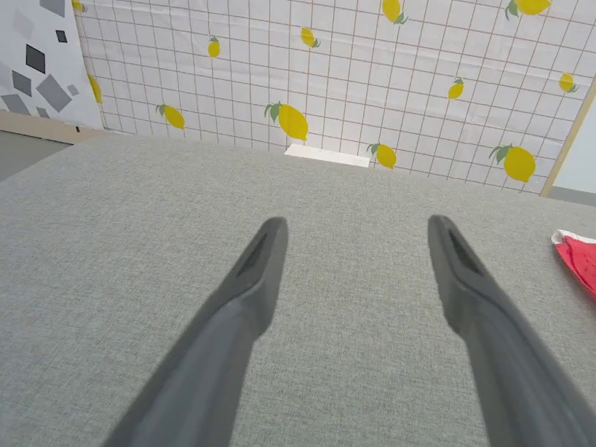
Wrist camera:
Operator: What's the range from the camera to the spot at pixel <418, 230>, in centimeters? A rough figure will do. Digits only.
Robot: 31
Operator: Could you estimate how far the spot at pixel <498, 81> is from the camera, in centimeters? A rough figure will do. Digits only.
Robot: 69
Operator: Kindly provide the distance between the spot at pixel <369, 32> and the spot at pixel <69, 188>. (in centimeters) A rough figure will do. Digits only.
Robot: 62
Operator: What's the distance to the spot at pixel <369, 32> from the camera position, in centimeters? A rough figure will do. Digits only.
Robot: 71
